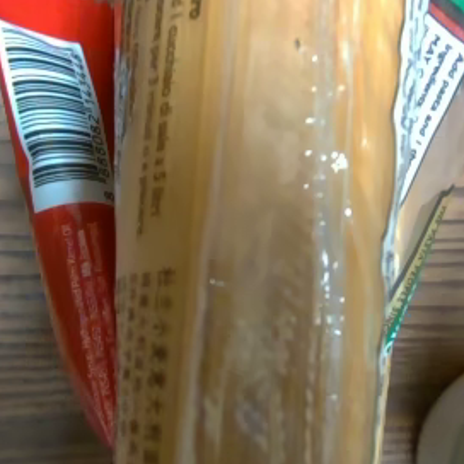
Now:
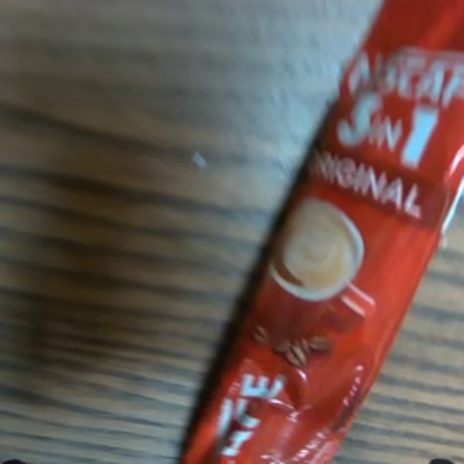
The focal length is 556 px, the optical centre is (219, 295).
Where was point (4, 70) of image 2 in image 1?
out of view
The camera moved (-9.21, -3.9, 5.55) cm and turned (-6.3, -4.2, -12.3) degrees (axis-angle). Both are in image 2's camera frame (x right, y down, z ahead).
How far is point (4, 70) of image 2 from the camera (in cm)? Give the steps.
Match in image 1: out of view, so can't triangulate
Depth ≈ 10.1 cm
